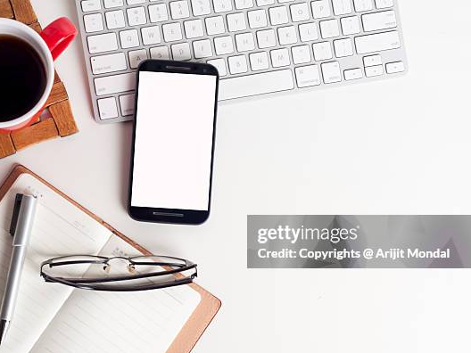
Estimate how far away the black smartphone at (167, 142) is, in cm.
72.9
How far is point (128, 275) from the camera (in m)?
0.714
